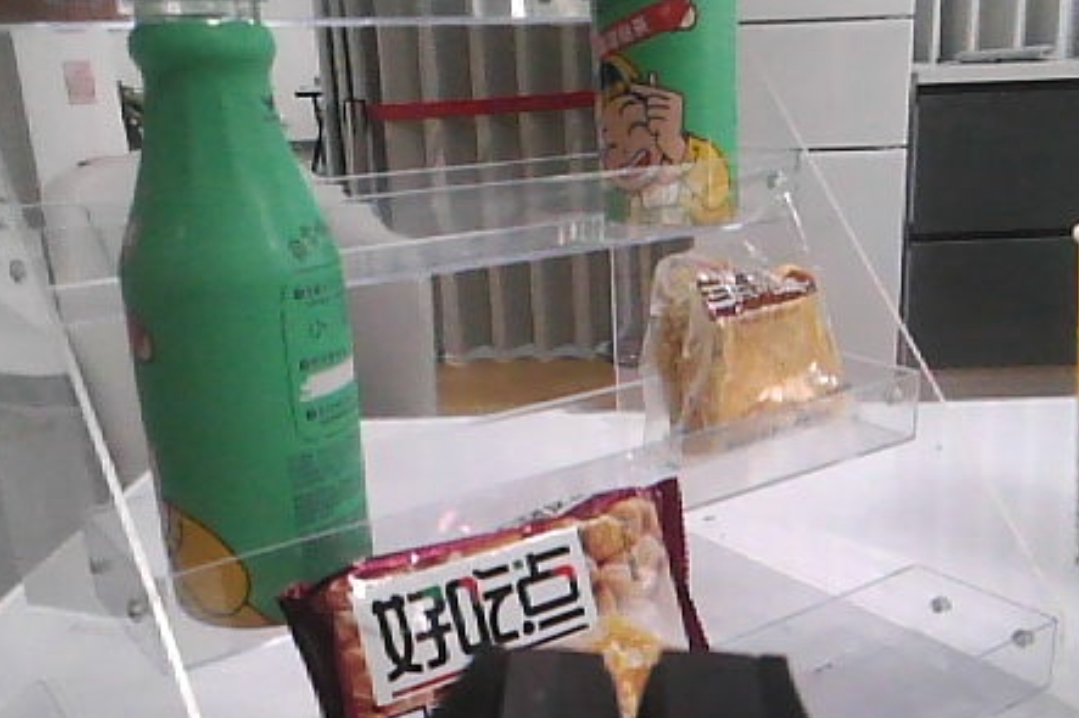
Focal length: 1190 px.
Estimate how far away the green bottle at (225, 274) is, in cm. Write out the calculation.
Physical size ~ 6.3 cm
Opposite edges: (122, 289), (339, 258)
Apparent size = sqrt((339 - 122)**2 + (289 - 258)**2) = 219 px
Depth = focal length * physical size / apparent size = 1190 * 6.3 / 219 = 34.2 cm
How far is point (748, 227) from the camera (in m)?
0.563
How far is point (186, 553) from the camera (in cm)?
37.4
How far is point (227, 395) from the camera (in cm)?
35.7
